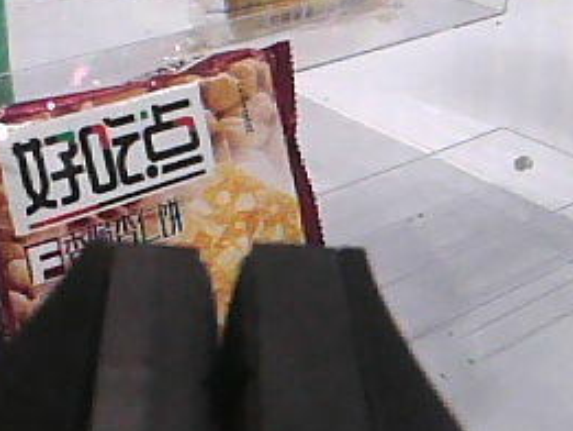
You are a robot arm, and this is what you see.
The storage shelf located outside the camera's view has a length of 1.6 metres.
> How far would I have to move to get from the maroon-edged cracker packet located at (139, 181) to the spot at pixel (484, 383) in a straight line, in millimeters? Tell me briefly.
It's about 165 millimetres.
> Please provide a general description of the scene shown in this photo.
A packaged snack with large Chinese characters on a white label lies behind the two dark jaws of a gripper. Clear, transparent panels and a pale surface are visible around it. Part of another yellowish item appears at the top of the view.
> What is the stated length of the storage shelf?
1.6 metres.
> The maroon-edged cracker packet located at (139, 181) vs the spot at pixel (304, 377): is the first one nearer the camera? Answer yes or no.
No
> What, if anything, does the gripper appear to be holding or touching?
Possibly the snack packet; contact is unclear.
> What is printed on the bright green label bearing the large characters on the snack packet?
The label is white rather than green, and it reads 好吃点.
